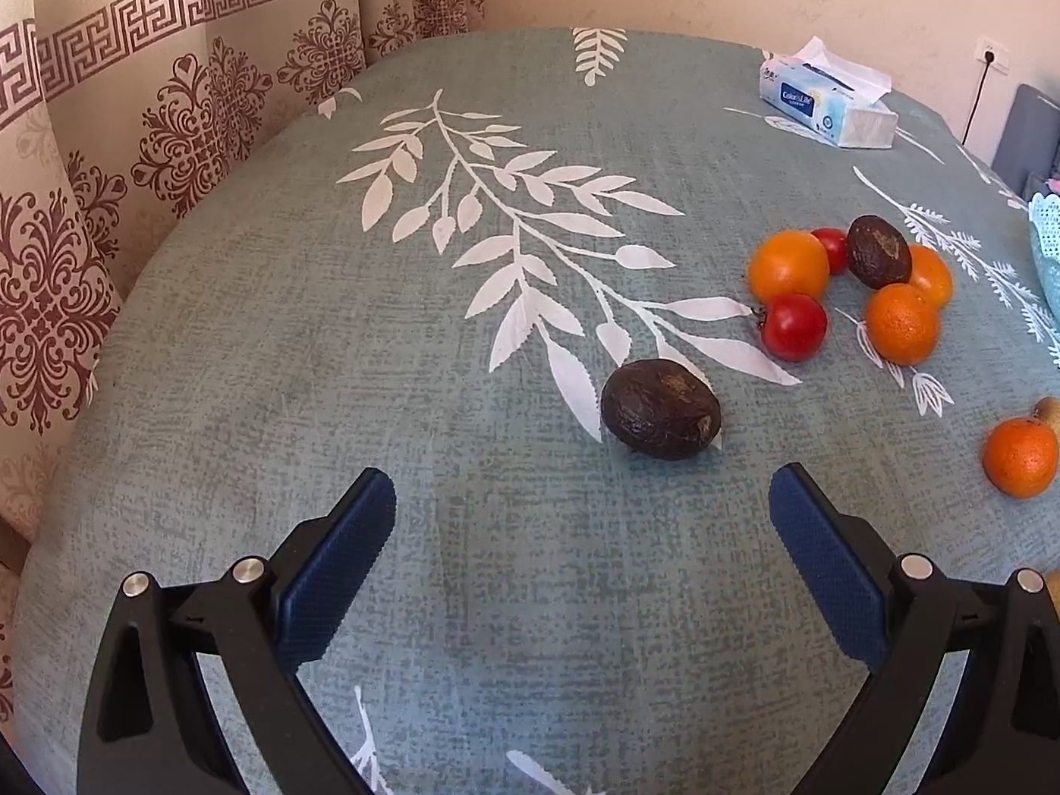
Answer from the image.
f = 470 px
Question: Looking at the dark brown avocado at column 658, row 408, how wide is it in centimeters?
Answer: 3.8

